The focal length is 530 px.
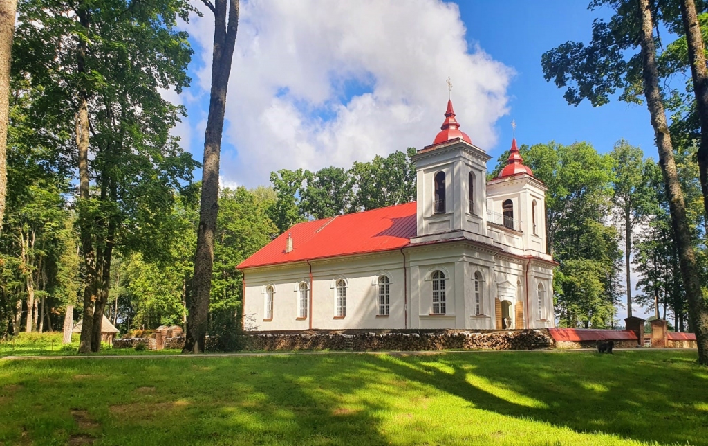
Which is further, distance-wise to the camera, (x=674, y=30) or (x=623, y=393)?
(x=674, y=30)

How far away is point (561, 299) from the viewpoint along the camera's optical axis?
4131 cm

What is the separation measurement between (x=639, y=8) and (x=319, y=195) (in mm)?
33259

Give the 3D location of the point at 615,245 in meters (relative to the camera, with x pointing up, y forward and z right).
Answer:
(-1.88, 44.09, 21.95)

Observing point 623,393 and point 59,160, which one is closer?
point 623,393

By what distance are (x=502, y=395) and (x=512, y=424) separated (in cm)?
286

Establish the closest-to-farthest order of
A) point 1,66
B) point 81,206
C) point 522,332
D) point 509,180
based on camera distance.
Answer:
point 1,66, point 81,206, point 522,332, point 509,180

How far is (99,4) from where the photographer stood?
16.8 metres

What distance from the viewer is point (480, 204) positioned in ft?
84.8

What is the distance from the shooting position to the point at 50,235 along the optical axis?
4225cm

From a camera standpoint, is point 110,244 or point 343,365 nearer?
point 343,365

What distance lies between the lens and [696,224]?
4138cm

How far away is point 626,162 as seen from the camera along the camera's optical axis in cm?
4694

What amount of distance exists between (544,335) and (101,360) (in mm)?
16489

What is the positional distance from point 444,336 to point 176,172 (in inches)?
482

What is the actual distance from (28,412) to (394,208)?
26.3m

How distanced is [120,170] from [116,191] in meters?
1.98

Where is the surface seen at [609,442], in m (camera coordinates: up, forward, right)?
(-3.14, 7.54, 3.67)

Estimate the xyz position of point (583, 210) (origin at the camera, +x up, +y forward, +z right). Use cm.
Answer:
(103, 4244, 1856)

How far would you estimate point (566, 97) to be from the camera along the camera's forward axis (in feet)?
67.0

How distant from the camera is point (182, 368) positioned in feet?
35.8

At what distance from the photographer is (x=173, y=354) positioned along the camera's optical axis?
1459 cm

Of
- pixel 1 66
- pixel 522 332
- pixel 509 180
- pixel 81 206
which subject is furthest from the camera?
pixel 509 180
